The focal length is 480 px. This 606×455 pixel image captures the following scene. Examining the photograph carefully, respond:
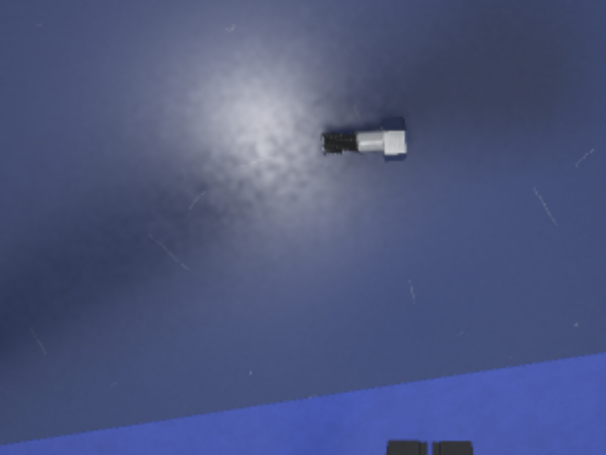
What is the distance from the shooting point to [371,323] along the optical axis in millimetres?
384

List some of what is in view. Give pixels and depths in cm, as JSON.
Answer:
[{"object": "bolt", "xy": [371, 139], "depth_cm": 32.0}]

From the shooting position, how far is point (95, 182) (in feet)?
1.22

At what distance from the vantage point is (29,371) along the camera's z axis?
1.391ft

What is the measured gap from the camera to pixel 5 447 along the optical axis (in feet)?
4.58

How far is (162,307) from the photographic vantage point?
0.40 m

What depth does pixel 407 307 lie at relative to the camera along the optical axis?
1.236ft

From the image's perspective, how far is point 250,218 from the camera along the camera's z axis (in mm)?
367

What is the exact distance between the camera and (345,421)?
129.5cm
